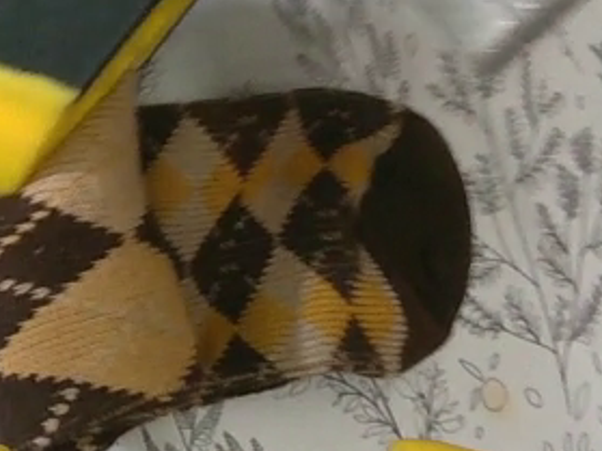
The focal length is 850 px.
Checking: how far is pixel [331, 361] from my camera right now? Tell me briefly.

Pixel [331, 361] appears at a camera distance of 20 cm.

I'm checking: pixel [370, 296] further than 30 cm from the camera? (yes/no)

No

depth check: pixel [46, 309] beyond the brown sock at [206, 264]? (yes/no)

No

So how far away from us is pixel [169, 240] in this picture? Use a full sentence.

From where the picture was taken, pixel [169, 240] is about 20 cm away.

Quick one: depth of pixel [175, 134]? Tell me briefly.

The picture puts pixel [175, 134] at a depth of 20 cm.

Measure how far pixel [331, 361] and the brown sock at [206, 264] are from each other. Use a full sentence.

Between pixel [331, 361] and the brown sock at [206, 264], the distance is 4 cm.

What's the depth to pixel [247, 173]? Tell me briefly.

In camera coordinates, pixel [247, 173] has a depth of 21 cm.

How far away does pixel [178, 426] sit from the point where this was shot? Tell me briefly.

Looking through the camera, pixel [178, 426] is about 21 cm away.

